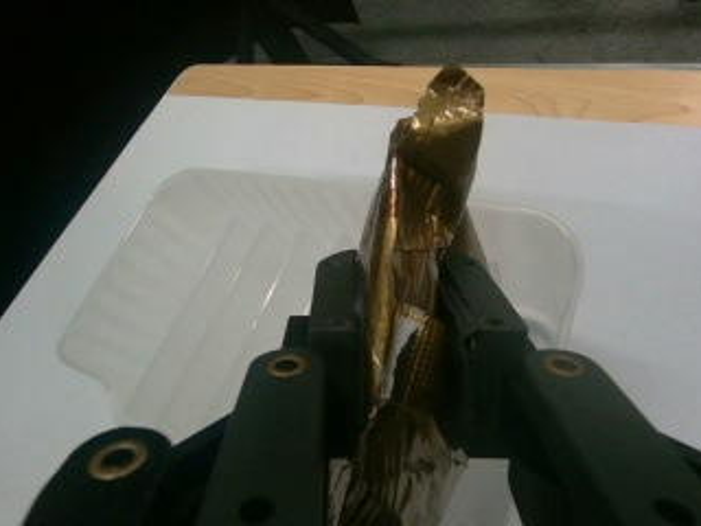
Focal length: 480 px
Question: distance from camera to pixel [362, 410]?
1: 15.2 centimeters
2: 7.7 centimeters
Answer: 2: 7.7 centimeters

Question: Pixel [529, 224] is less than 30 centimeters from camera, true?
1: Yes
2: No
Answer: 1: Yes

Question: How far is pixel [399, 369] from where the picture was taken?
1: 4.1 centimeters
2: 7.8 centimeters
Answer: 2: 7.8 centimeters

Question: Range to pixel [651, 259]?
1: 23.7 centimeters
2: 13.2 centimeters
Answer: 1: 23.7 centimeters

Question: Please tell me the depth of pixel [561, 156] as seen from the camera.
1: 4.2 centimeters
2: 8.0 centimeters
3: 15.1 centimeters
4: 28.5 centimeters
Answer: 4: 28.5 centimeters

